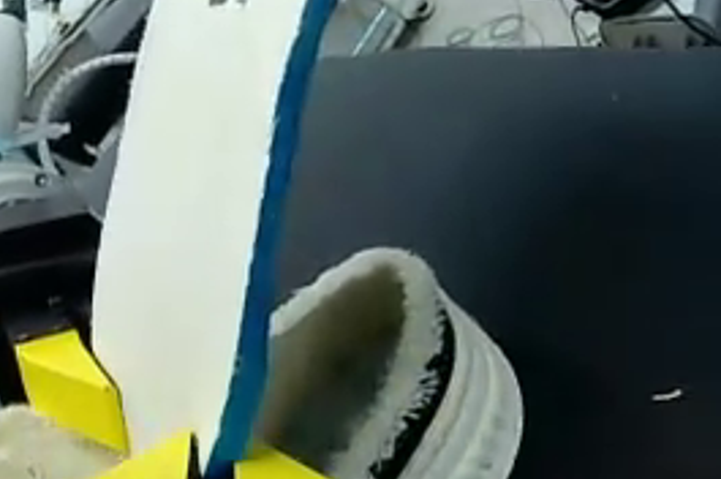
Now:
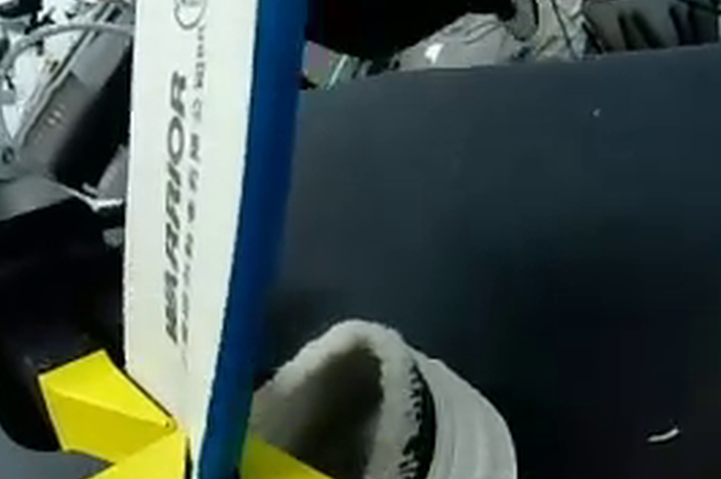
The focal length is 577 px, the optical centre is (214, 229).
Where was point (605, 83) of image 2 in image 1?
[625, 67]
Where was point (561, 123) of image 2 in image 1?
[581, 100]
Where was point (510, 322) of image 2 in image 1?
[519, 277]
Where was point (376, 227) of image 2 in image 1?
[389, 183]
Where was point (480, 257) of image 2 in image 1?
[492, 215]
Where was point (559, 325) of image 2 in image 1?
[568, 282]
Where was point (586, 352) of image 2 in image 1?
[594, 309]
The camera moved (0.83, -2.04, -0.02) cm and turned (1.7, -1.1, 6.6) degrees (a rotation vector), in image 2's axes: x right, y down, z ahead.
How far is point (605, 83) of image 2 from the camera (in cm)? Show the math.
Same point in image 1: (625, 67)
Lens distortion: too large to triangulate
Depth by eye ≈ 17.0 cm
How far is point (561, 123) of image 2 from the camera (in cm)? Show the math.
Same point in image 1: (581, 100)
Lens distortion: too large to triangulate
Depth by eye ≈ 18.1 cm
